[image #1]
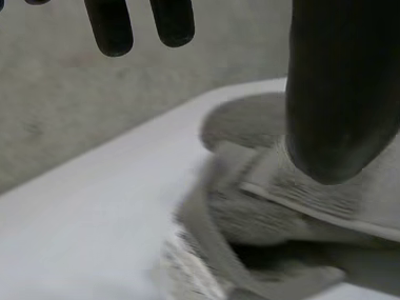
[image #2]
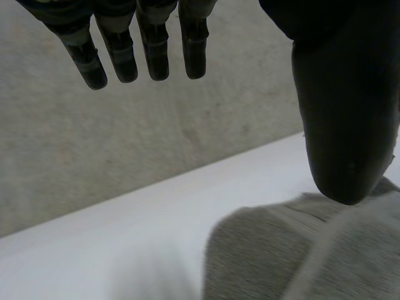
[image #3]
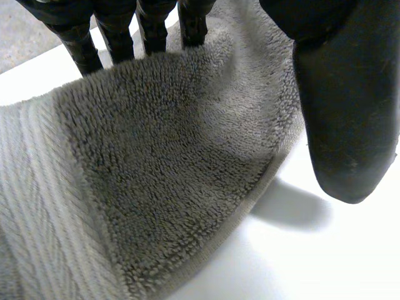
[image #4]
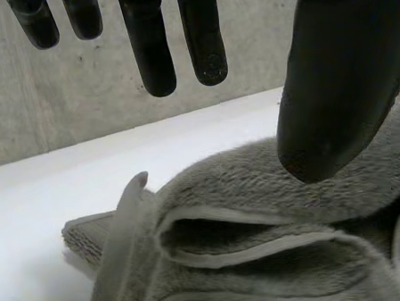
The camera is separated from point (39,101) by 24.1 inches.
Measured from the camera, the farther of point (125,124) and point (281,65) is point (281,65).
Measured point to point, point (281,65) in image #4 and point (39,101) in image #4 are 24.0 inches apart.
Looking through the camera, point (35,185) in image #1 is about 23.5 inches away.
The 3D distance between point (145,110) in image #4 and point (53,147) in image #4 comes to 7.8 inches.
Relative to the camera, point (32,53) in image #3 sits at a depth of 22.7 inches.
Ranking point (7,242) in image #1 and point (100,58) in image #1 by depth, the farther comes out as point (100,58) in image #1.
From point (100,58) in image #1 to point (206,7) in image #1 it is 12.6 inches.
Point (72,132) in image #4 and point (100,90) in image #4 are 3.8 inches apart.
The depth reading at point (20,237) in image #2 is 22.0 inches.
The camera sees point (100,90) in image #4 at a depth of 26.3 inches.
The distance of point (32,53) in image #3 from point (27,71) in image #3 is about 3.0 inches.
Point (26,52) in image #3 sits 22.4 inches from the camera.
